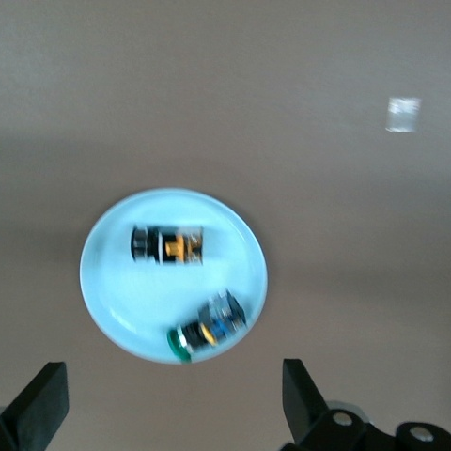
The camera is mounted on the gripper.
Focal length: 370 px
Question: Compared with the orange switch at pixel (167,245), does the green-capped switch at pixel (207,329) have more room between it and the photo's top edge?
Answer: yes

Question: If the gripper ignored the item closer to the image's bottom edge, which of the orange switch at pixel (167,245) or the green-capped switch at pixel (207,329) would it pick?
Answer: the orange switch

